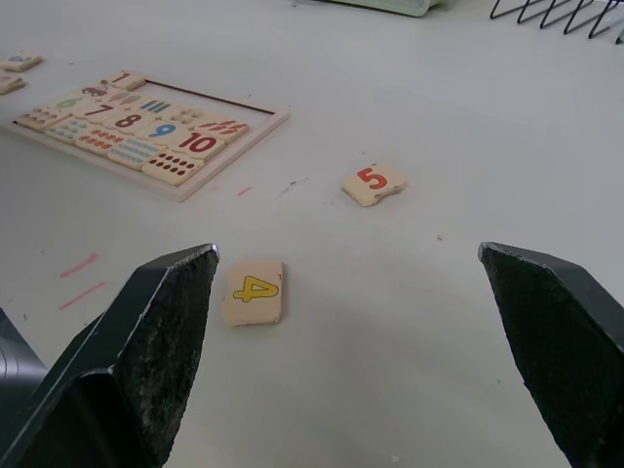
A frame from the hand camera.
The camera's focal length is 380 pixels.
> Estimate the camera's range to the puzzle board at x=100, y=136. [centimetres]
The puzzle board at x=100, y=136 sits about 28.8 cm away.
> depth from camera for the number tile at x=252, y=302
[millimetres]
It's 172 mm away.
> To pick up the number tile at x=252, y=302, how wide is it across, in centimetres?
Somewhere near 2.5 cm.
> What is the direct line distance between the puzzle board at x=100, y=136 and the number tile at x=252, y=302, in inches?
It comes to 8.1 in.
